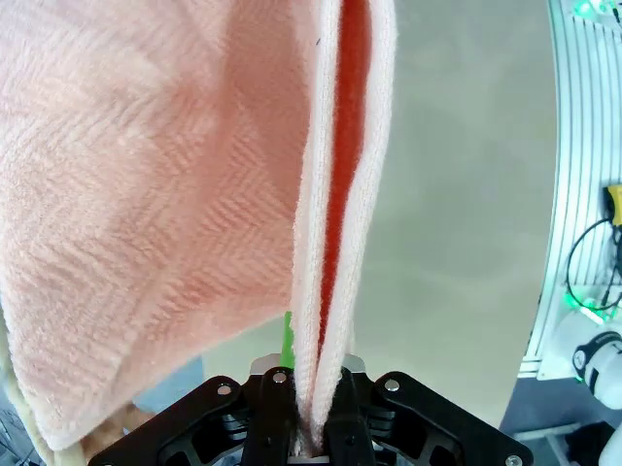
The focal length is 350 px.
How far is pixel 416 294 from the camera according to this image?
53.7 centimetres

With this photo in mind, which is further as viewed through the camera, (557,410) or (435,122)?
(557,410)

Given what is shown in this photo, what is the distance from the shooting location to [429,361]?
1.838ft

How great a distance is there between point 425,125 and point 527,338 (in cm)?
40.3

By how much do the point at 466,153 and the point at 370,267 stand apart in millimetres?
227

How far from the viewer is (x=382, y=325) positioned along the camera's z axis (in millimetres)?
558

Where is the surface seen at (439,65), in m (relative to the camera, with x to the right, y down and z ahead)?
(0.190, -0.255, 0.452)

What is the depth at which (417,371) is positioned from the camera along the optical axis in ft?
1.861

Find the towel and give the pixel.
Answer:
[194, 194]

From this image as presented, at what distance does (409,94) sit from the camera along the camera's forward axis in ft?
1.544

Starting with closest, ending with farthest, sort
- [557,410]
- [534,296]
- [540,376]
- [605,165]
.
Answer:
[534,296], [605,165], [540,376], [557,410]

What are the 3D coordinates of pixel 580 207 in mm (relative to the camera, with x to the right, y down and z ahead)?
(564, -66, 582)

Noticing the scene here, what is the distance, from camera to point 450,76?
17.84 inches

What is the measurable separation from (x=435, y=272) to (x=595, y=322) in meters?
0.411

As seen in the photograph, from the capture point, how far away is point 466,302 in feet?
1.728

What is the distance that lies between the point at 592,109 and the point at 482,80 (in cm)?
34.4

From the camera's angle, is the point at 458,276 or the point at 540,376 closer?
the point at 458,276

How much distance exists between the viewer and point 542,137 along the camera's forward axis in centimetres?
44.8
